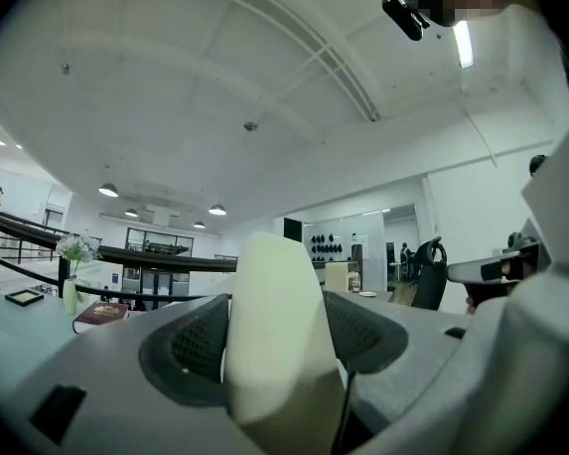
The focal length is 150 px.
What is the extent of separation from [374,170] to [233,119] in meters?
2.617

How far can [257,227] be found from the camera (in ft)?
15.261

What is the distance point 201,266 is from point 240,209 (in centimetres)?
427.8

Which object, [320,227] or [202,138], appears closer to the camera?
[202,138]

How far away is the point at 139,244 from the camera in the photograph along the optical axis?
4.597 m

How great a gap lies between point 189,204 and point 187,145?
2.980 metres

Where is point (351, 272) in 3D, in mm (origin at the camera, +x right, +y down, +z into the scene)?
(554, 375, 1176)

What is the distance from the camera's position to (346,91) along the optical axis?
1.624m

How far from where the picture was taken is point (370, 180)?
217.6 centimetres

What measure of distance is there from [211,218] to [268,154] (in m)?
3.930

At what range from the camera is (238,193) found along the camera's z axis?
16.239ft

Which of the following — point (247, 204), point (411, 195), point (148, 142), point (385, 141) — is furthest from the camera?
point (247, 204)

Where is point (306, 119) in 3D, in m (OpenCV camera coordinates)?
(0.432, -1.994, 2.411)

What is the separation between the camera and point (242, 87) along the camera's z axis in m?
1.713

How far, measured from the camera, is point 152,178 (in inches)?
136.47

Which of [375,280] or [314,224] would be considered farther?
[314,224]

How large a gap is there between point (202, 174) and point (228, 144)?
4.759 ft

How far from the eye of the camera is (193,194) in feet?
15.167

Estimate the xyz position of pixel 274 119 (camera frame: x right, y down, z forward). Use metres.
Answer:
(-0.156, -1.979, 2.383)

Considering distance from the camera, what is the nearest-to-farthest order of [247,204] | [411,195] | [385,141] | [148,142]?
[385,141] → [148,142] → [411,195] → [247,204]

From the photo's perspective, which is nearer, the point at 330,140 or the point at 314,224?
the point at 330,140

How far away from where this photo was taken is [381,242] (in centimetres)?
364.9

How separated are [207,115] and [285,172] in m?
2.120
